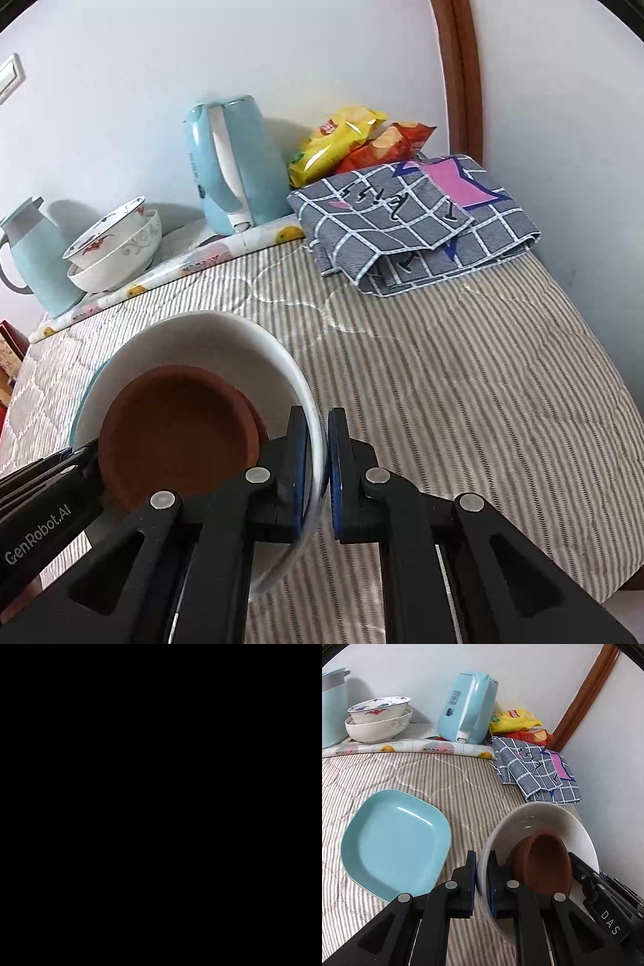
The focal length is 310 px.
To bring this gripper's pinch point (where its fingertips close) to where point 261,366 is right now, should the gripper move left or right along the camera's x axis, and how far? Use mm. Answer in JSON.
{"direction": "left", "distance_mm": 24}

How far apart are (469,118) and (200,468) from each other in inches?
25.96

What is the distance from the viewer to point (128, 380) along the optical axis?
12.5cm

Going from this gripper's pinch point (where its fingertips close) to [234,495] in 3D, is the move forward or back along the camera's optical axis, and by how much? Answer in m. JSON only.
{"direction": "back", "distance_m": 0.061}

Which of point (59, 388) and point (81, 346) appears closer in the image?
point (59, 388)

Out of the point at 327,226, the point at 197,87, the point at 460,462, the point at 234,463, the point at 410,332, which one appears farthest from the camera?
the point at 197,87

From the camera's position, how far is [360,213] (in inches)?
13.21

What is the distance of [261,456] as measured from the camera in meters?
0.09

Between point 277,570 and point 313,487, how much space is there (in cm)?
2.9

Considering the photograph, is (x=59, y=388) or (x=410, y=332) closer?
(x=410, y=332)

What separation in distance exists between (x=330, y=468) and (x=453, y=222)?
1.048ft

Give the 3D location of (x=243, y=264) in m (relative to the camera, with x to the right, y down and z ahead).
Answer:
(-0.105, -0.078, 0.395)

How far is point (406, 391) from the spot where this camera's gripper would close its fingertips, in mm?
132

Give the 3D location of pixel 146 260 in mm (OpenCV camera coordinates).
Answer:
(-280, -102, 423)

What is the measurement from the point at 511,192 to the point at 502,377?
0.42 meters

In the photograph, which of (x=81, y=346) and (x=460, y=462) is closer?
(x=460, y=462)

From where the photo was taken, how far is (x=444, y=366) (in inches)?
9.66

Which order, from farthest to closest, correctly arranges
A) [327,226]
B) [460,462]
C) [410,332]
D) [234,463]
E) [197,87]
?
[197,87] → [327,226] → [410,332] → [460,462] → [234,463]

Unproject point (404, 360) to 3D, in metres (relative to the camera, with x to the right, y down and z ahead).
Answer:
(0.072, 0.033, 0.257)

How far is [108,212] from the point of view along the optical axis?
0.47 m

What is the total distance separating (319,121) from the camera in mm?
465

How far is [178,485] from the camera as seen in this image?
0.10 meters

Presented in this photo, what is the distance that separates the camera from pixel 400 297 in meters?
0.30

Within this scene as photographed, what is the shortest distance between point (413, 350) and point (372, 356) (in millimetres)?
37

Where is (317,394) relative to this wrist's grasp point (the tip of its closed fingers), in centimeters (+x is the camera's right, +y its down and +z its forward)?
(-0.2, 1.8, 12.6)

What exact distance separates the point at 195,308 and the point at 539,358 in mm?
386

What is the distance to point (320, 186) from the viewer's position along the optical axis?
360 mm
